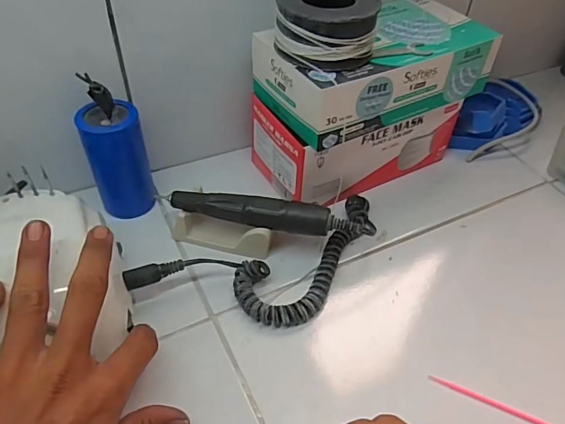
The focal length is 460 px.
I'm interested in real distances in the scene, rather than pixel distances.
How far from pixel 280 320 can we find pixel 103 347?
12.8cm

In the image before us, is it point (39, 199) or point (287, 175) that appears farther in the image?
point (287, 175)

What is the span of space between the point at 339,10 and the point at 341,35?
22mm

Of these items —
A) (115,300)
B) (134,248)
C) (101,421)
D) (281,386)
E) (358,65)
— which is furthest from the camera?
(281,386)

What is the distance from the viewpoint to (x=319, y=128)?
368 mm

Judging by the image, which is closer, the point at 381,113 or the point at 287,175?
the point at 381,113

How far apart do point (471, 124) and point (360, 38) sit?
220 mm

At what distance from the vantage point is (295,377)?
82.7 centimetres

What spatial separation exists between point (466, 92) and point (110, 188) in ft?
1.149

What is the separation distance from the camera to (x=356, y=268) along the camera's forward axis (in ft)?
2.740

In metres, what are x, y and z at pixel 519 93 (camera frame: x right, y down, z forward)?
(0.300, -0.150, 0.562)

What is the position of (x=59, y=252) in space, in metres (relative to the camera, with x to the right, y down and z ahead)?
(-0.151, 0.028, 0.317)

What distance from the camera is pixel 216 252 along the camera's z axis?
1.364 ft

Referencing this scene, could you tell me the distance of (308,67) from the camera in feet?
1.182

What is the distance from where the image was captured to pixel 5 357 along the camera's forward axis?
24.7 centimetres

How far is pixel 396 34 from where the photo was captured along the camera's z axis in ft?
1.381

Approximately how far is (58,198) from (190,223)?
114 mm

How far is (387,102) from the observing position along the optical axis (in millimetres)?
389

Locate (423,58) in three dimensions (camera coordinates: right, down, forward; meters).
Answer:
(0.121, -0.131, 0.384)

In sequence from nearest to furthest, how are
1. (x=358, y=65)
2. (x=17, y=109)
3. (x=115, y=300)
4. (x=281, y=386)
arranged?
1. (x=115, y=300)
2. (x=358, y=65)
3. (x=17, y=109)
4. (x=281, y=386)

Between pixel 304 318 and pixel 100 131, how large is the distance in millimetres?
225

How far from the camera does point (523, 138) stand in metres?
0.550

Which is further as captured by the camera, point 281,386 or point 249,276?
point 281,386
